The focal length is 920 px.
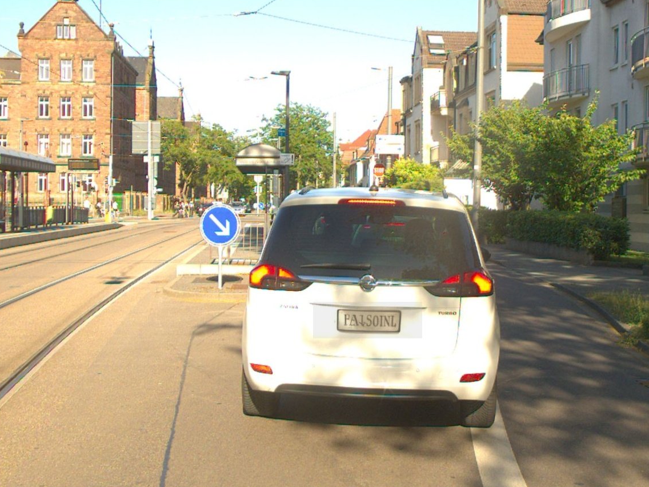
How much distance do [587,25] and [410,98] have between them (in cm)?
3876

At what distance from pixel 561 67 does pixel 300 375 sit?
115ft

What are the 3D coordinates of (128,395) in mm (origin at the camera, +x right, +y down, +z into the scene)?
(-1568, 1153, 7439)

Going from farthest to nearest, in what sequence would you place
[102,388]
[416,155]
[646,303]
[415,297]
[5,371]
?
[416,155] → [646,303] → [5,371] → [102,388] → [415,297]

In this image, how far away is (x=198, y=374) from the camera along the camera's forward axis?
8.41 m

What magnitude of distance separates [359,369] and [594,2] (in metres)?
31.8

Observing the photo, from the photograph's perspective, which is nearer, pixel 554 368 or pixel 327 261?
pixel 327 261

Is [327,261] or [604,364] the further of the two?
[604,364]

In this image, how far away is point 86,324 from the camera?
11800mm

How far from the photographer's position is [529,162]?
30174 mm

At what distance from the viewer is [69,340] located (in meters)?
10.5

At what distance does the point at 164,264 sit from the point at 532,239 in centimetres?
1183

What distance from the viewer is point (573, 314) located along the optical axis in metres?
13.7

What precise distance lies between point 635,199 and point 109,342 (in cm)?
2461

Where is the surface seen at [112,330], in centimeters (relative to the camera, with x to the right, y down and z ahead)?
(-258, 101, 1126)

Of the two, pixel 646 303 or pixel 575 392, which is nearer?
pixel 575 392

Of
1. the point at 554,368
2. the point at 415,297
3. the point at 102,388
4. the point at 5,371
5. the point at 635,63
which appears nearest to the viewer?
the point at 415,297

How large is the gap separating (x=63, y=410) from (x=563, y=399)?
3947 millimetres

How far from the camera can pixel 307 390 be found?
594cm

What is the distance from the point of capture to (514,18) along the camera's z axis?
49.4 metres

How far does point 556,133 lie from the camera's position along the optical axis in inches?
1116

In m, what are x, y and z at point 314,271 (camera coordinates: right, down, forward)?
(-0.07, 0.18, 6.07)

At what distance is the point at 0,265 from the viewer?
74.2 feet
